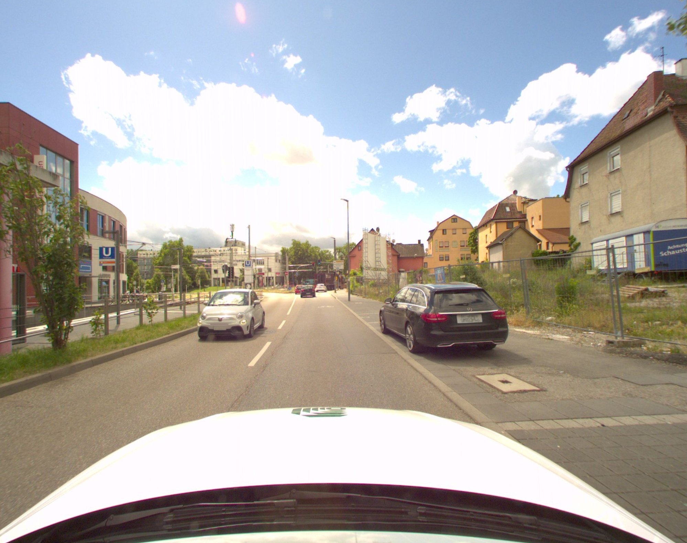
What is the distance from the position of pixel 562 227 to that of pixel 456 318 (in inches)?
2214

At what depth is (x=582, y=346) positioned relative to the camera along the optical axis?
7102 millimetres

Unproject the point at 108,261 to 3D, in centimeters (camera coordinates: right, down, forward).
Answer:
(-1019, -40, 1353)

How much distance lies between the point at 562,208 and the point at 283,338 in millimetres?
56522

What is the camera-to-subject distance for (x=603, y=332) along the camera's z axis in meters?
8.40

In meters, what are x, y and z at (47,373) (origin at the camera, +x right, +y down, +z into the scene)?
(-4.79, 1.63, 4.91)

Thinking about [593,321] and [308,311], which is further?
[308,311]

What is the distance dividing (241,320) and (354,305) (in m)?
14.4

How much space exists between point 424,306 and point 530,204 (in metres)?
62.7

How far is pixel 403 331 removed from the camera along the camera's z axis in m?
7.76

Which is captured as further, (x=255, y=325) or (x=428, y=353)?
(x=255, y=325)

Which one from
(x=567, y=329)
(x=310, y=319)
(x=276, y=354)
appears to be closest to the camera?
(x=276, y=354)

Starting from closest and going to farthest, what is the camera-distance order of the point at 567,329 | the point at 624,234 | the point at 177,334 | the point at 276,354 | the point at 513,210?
1. the point at 276,354
2. the point at 567,329
3. the point at 177,334
4. the point at 624,234
5. the point at 513,210

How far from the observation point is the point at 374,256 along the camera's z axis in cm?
4113

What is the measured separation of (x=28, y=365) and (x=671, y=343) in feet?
36.6

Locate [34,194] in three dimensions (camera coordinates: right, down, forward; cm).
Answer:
(-617, -151, 614)

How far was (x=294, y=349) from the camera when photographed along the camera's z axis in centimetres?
802

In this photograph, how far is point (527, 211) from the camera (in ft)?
199

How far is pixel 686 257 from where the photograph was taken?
1772 centimetres

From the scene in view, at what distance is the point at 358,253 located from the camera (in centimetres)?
6319

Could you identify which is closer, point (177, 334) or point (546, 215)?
point (177, 334)

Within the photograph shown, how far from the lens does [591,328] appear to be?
9.18m

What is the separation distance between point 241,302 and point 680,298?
53.8 feet
